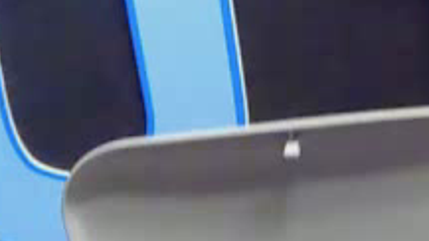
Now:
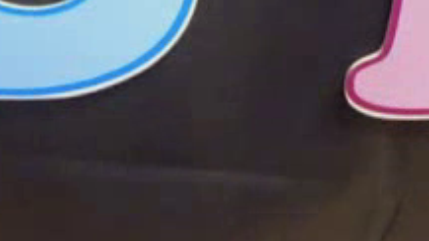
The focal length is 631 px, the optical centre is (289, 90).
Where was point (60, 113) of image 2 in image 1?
out of view
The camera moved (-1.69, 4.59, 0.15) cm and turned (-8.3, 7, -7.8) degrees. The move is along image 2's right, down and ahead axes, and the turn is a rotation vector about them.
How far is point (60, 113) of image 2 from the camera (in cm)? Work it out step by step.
Match in image 1: out of view, so can't triangulate
Depth by eye ≈ 46.7 cm
